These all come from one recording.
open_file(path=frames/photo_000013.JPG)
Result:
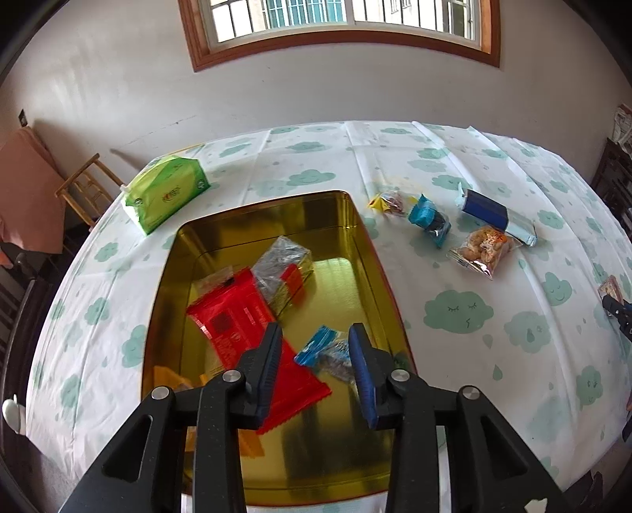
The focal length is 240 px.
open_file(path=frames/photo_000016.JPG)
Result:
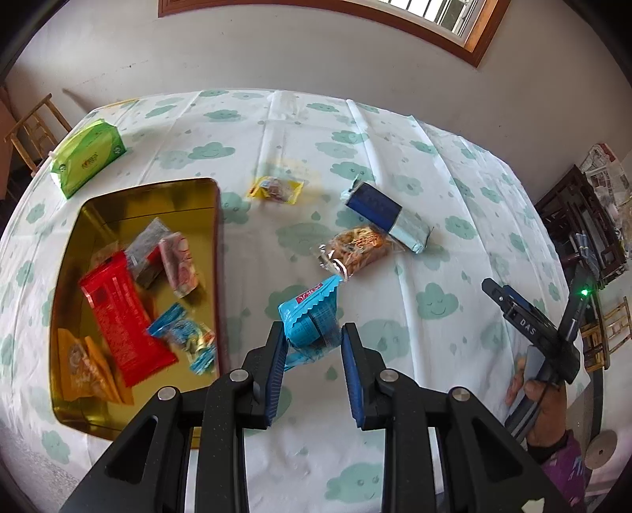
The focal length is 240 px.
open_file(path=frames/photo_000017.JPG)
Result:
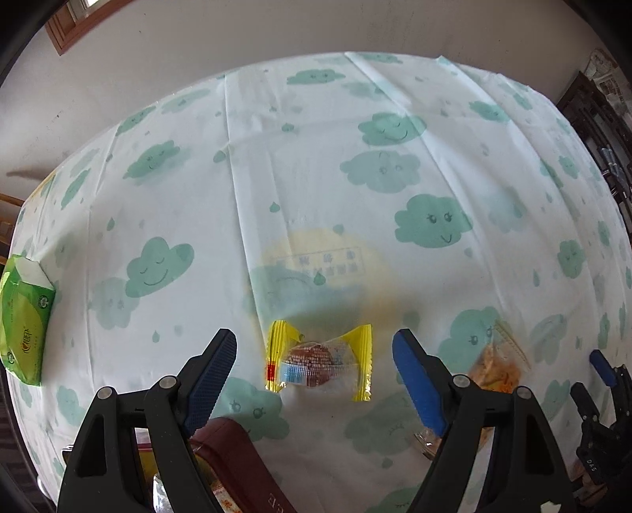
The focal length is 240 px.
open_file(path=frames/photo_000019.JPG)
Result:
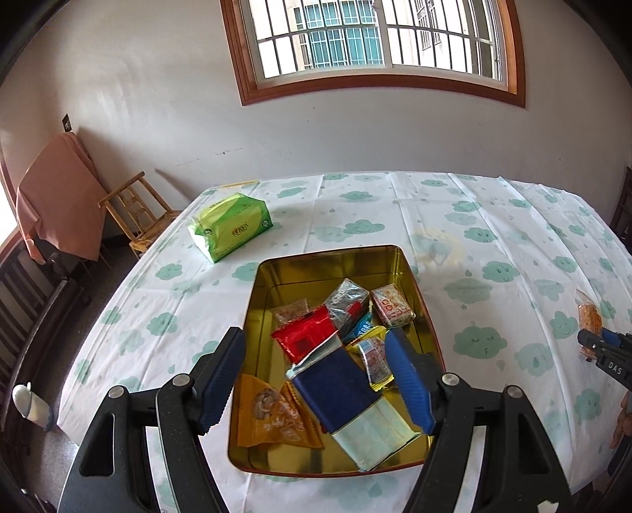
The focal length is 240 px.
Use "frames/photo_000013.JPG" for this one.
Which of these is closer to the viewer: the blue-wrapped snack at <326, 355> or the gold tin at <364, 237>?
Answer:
the blue-wrapped snack
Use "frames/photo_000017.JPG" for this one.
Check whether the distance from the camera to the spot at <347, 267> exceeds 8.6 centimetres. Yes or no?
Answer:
yes
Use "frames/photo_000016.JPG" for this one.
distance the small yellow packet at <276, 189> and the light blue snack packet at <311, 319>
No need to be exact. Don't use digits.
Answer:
nineteen centimetres
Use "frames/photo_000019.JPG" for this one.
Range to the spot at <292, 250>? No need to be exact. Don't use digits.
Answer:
thirty-eight centimetres
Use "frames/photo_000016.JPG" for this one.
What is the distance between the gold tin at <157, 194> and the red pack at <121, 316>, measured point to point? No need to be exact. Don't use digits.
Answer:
thirteen centimetres
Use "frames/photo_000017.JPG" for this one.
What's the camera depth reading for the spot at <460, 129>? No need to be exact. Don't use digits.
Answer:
nineteen centimetres
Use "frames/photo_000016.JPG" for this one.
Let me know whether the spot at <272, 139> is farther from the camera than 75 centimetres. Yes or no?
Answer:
no
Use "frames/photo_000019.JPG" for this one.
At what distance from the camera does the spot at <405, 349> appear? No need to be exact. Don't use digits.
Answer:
nine centimetres
